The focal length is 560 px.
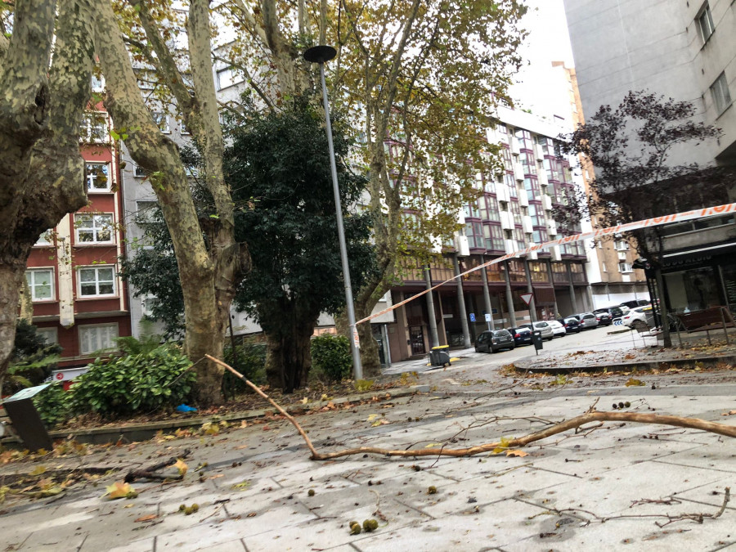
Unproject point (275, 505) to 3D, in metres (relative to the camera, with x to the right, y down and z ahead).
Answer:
(-0.65, 1.60, 3.89)

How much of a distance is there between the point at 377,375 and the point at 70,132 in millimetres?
15767

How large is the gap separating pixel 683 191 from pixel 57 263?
2941 centimetres

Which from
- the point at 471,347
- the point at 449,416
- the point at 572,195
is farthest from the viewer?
the point at 471,347

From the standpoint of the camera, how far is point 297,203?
631 inches

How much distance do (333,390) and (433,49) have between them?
43.3 ft

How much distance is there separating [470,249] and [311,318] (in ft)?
127

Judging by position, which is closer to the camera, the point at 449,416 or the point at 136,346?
the point at 449,416

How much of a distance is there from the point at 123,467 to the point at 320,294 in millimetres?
9866

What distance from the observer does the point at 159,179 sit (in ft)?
32.5

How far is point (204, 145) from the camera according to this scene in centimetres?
1330

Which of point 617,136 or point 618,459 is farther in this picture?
point 617,136

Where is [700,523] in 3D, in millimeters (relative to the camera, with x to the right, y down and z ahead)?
(1495, 1115, 2520)

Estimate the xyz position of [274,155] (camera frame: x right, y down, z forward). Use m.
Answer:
(-2.52, -3.23, 15.06)

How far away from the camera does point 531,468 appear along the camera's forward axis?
3967 mm

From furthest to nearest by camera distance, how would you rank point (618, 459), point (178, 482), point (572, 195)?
point (572, 195)
point (178, 482)
point (618, 459)

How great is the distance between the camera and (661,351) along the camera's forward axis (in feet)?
48.7

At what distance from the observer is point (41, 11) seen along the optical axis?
5.22m

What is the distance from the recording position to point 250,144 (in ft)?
51.7

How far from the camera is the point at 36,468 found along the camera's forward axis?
22.1 feet

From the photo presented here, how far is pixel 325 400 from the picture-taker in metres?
11.2

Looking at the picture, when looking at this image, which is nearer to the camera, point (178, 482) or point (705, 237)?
point (178, 482)

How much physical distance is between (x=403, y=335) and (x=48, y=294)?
27277 millimetres
